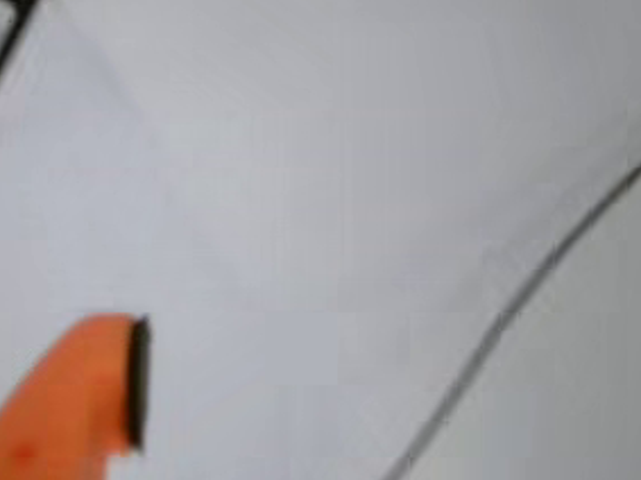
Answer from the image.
The camera is separated from the point at (x=130, y=5) by 504 millimetres.
The camera is separated from the point at (x=284, y=159) by 582 millimetres.
The camera is separated from the point at (x=57, y=84) by 474 millimetres.
The camera is separated from the point at (x=513, y=361) by 712 millimetres.
The camera is separated from the point at (x=334, y=313) by 679 millimetres.
